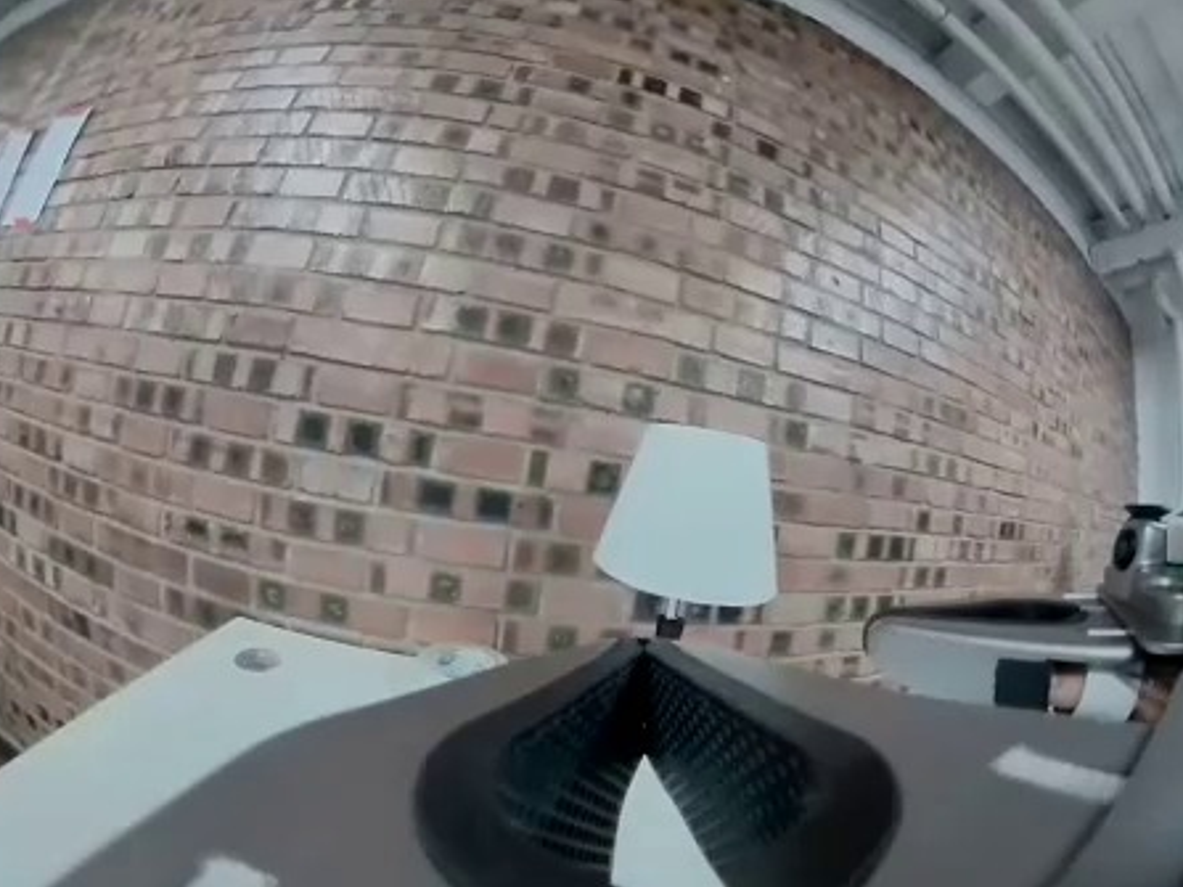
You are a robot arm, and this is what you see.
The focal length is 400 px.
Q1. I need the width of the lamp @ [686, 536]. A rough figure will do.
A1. 18 centimetres

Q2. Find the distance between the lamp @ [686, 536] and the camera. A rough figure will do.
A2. 37 centimetres

